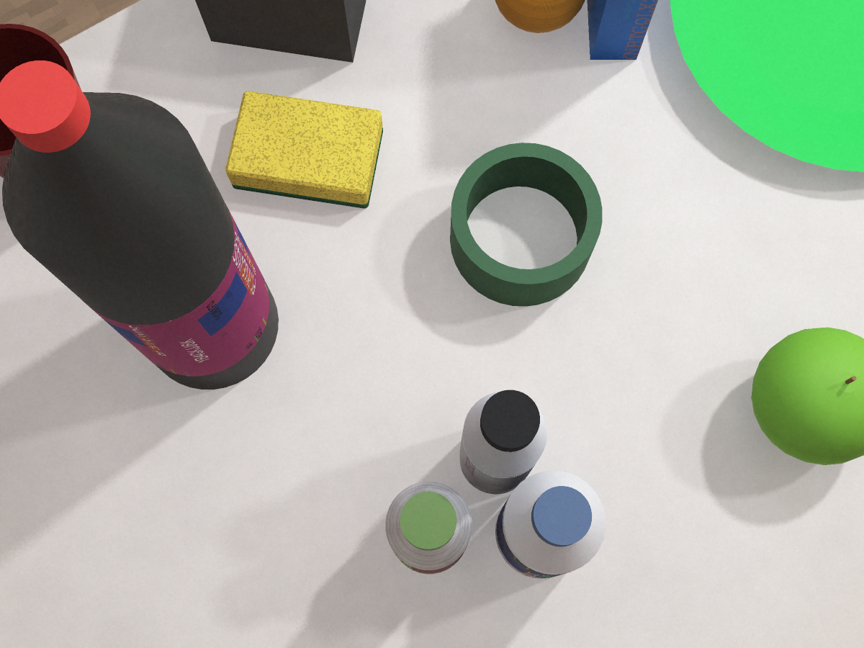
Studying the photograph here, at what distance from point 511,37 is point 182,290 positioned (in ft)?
1.166

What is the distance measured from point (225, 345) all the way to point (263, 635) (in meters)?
0.180

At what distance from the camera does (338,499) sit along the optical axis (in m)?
0.648

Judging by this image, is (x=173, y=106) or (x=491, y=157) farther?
(x=173, y=106)

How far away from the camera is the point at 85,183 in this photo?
0.408m

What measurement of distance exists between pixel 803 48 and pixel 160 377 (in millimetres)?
499

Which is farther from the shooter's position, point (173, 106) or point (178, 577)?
point (173, 106)

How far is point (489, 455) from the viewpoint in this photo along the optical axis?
0.546 meters

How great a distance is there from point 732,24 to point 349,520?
43.6 centimetres

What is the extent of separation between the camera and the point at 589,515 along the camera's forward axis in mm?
528

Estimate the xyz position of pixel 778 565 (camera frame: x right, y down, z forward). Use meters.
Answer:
(0.214, 0.149, 0.637)

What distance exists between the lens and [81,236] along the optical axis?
42.7 centimetres

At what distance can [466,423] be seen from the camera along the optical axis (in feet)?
1.845

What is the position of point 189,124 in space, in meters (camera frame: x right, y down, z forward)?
(-0.169, -0.139, 0.718)

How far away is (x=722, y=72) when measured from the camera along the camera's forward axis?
0.712m

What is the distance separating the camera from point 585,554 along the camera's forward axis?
55.1cm

